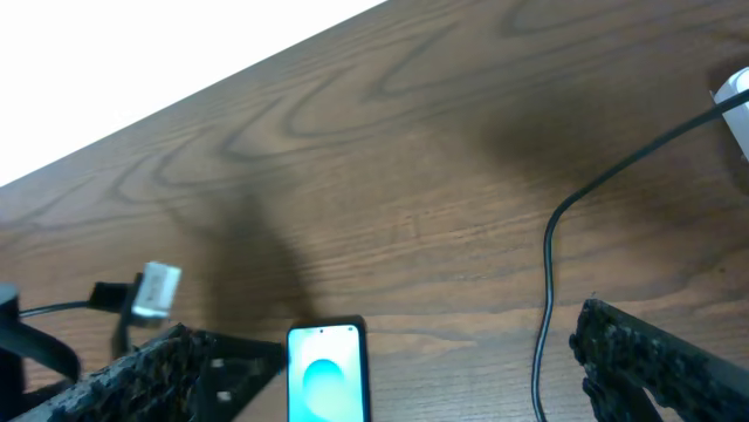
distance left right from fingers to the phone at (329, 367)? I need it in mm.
left 36
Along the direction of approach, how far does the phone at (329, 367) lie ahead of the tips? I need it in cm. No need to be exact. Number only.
16
